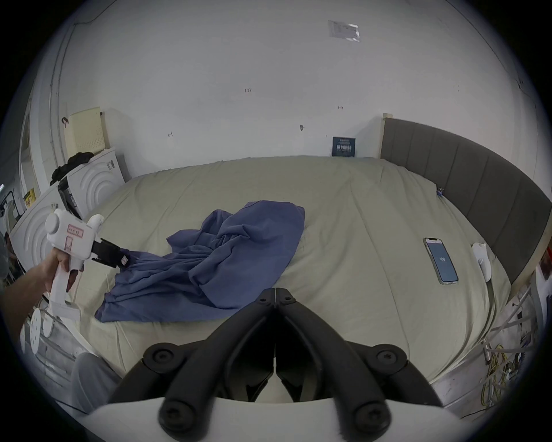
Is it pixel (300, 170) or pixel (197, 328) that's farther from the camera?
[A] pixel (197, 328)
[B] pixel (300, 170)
B
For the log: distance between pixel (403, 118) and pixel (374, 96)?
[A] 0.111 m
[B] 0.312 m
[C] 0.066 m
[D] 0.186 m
B
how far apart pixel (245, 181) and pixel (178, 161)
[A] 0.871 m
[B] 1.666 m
A
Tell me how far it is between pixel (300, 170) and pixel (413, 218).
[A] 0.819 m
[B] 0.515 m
B
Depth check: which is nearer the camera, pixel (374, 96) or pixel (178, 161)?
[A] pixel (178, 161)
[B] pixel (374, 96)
B
